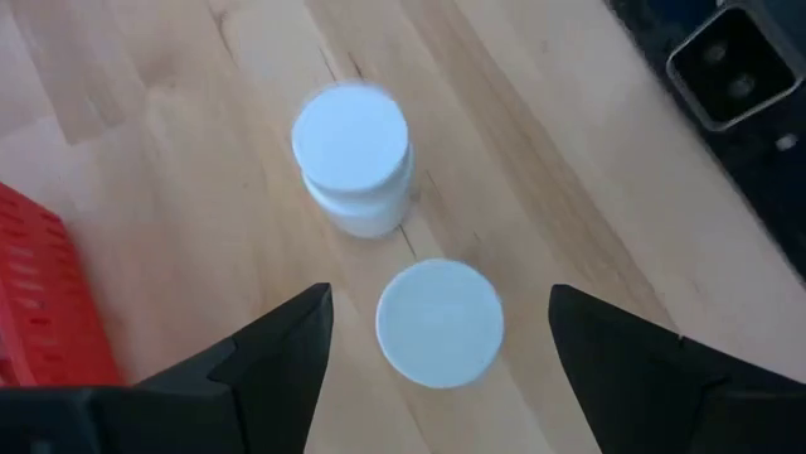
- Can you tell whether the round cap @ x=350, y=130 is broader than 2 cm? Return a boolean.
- true
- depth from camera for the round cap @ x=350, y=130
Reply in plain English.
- 12 cm from the camera.
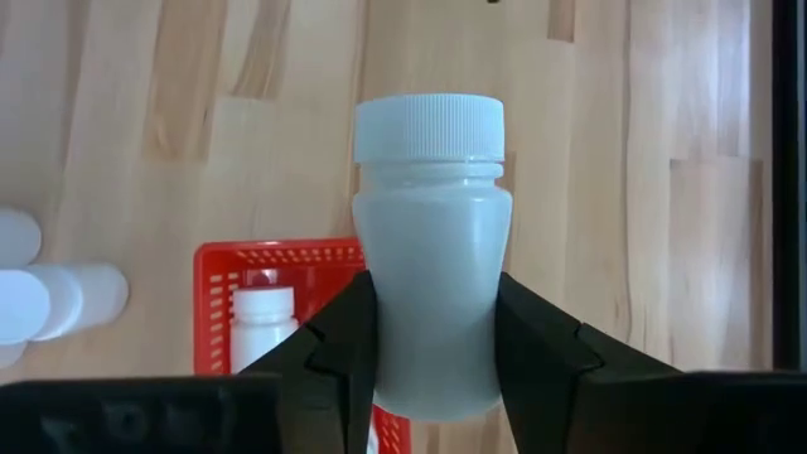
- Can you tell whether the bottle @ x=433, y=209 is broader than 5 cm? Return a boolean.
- false
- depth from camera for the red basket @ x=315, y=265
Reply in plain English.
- 27 cm from the camera.
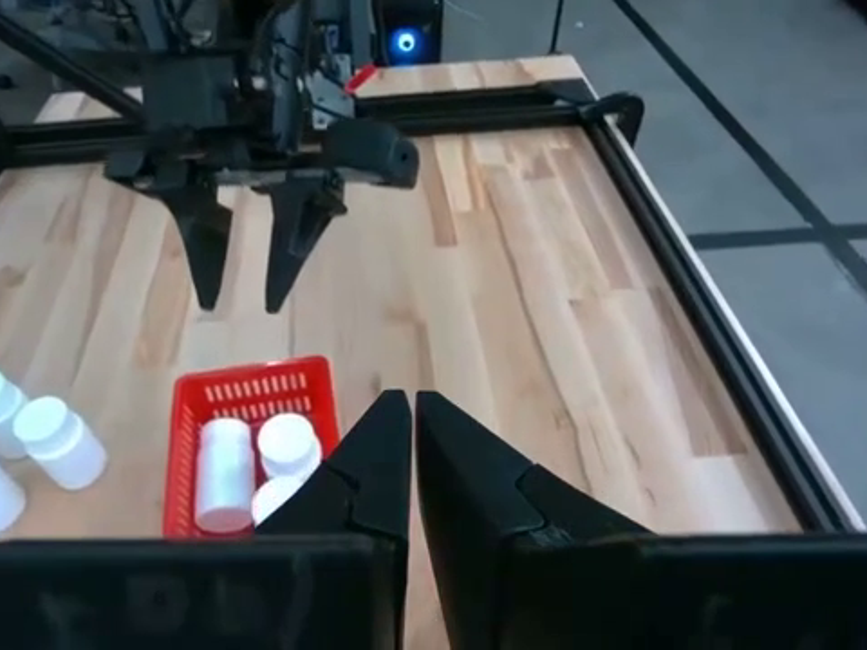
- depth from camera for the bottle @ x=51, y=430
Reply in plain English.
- 39 cm from the camera.
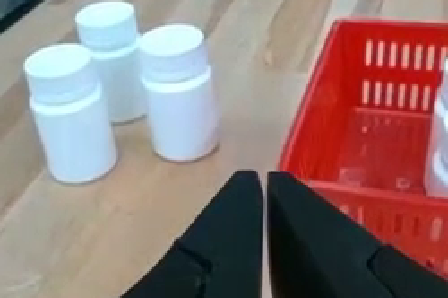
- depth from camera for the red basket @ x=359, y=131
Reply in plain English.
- 35 cm from the camera.
